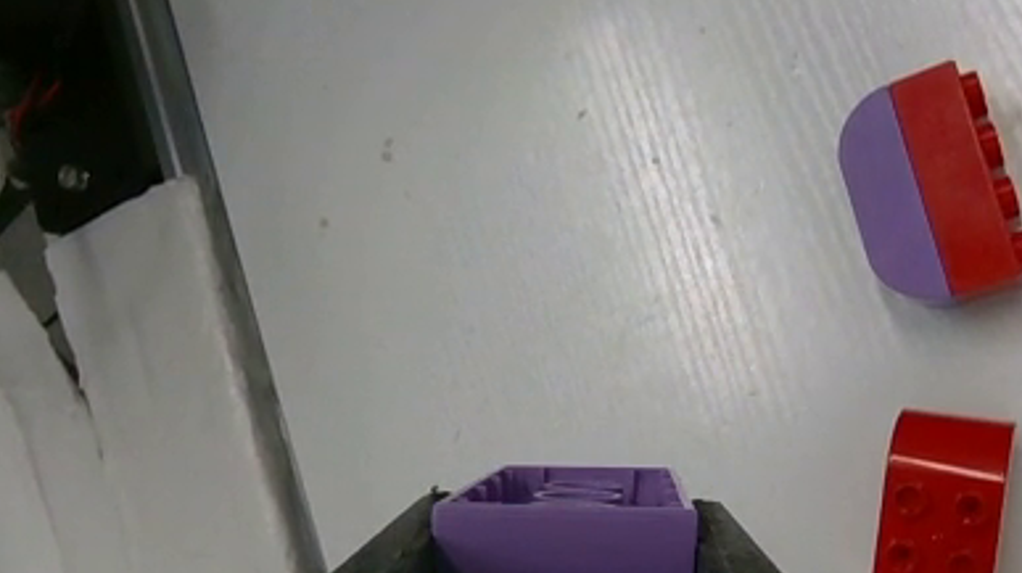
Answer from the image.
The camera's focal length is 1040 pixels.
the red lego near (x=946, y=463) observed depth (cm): 28.3
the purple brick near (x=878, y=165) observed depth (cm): 29.3
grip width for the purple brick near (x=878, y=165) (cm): 1.8
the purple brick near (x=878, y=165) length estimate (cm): 5.7
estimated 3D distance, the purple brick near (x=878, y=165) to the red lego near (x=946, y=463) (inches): 3.4
